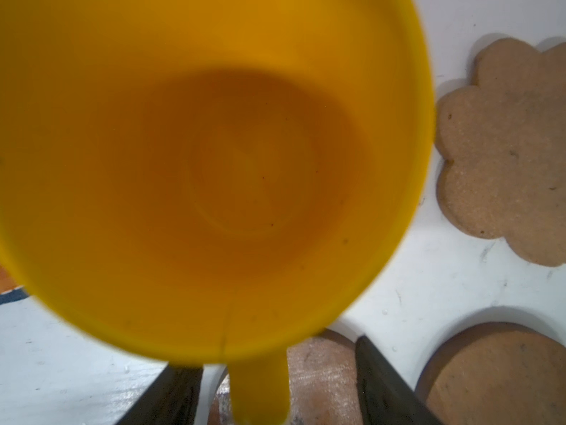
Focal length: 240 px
> How far past the fingertips, in the pointing direction, is the bare brown coaster at (x=501, y=378) in mm?
26
> How far past the fingertips, in the pointing direction, is the tan cloud-shaped coaster at (x=530, y=139) in mm?
81
> In the gripper frame, how far must I translate up or down so I'm aligned with the bare brown coaster at (x=501, y=378) in mm? Positive means up.
-59
> Camera frame question: should the TCP go up or down to point at the tan cloud-shaped coaster at (x=530, y=139)?
up
